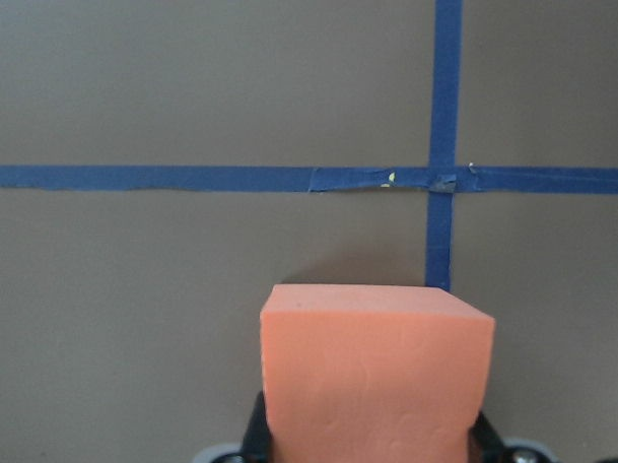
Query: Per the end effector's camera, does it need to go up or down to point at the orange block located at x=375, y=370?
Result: Head up to aim at the orange block located at x=375, y=370.
